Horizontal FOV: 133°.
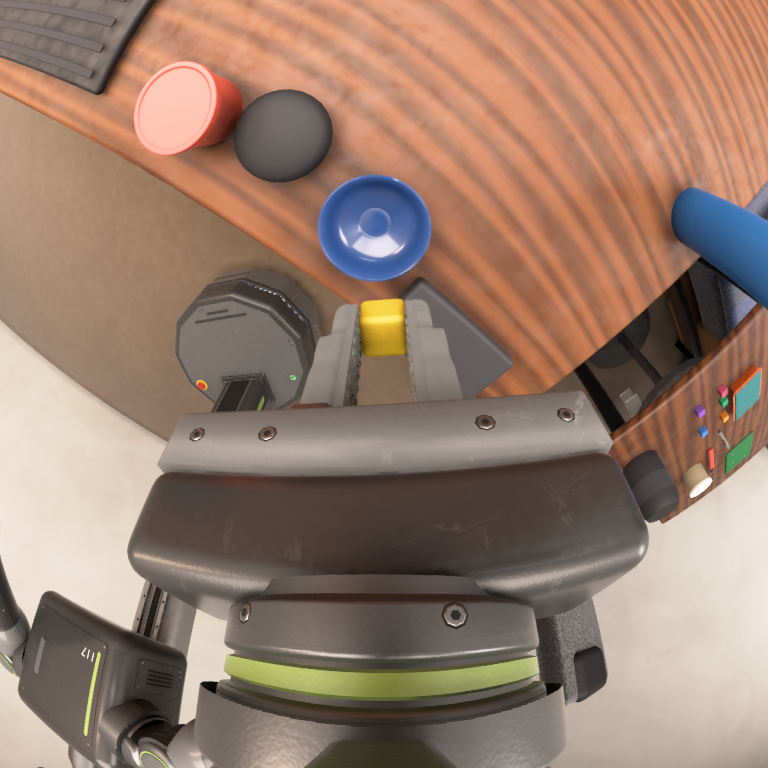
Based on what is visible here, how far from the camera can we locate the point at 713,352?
0.447 m

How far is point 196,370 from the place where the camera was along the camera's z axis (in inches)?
41.80

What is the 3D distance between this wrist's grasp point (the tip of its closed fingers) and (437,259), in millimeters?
233

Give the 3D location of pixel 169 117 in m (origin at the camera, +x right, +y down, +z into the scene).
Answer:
(-0.192, -0.239, 0.183)

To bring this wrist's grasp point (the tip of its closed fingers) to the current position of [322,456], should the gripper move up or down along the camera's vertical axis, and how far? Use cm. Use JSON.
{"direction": "down", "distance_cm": 4.7}

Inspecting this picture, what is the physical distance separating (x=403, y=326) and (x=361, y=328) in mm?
19

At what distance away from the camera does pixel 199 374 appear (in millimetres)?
1073

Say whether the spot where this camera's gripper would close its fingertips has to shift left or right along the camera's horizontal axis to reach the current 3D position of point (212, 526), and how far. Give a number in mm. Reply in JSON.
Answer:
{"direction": "left", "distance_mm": 33}

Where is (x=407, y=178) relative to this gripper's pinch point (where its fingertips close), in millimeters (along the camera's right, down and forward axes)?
(25, -181, 137)

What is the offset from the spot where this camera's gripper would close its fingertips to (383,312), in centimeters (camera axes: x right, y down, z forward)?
(0.0, -0.1, -1.1)

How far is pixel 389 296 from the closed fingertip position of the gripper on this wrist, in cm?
23.8

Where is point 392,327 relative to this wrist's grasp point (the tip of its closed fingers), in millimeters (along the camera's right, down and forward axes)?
(4, 6, -12)

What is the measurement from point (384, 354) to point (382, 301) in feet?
0.087

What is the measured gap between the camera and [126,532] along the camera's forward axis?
1.247 meters

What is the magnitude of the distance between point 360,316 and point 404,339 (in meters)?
0.023

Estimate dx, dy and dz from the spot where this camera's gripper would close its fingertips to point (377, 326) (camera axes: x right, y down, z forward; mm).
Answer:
(-3, 6, -12)

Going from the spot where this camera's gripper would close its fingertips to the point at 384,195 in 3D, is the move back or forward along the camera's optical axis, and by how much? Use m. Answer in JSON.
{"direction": "forward", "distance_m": 0.138}

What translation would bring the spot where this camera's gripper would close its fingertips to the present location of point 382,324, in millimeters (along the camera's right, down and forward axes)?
(0, 5, -13)

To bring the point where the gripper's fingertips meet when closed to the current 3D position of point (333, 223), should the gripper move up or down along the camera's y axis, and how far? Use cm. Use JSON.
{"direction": "up", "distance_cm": 13.4}

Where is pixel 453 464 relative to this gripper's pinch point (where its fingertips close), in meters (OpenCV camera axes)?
(0.014, 0.048, -0.096)
